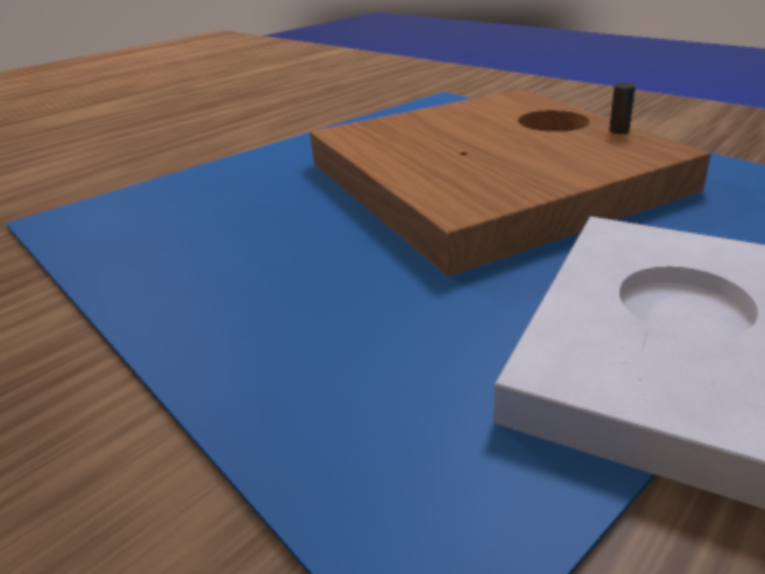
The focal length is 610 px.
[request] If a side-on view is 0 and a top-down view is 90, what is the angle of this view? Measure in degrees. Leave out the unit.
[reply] 32
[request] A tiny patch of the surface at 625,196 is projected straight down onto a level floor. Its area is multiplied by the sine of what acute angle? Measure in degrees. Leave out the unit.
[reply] 0
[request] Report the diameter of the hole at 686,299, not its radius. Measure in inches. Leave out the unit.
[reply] 1.7
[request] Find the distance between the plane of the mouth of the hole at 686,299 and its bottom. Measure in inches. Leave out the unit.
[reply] 0.3
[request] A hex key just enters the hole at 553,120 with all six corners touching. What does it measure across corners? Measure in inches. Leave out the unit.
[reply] 1.6
